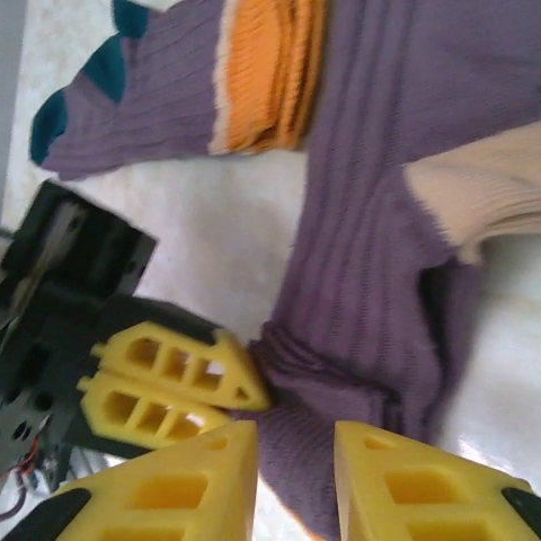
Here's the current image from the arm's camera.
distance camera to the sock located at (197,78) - 8.9 inches
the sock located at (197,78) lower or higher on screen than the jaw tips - higher
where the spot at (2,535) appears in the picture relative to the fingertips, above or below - below
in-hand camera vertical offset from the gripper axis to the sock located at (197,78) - up: 2.6 inches
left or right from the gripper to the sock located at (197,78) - left
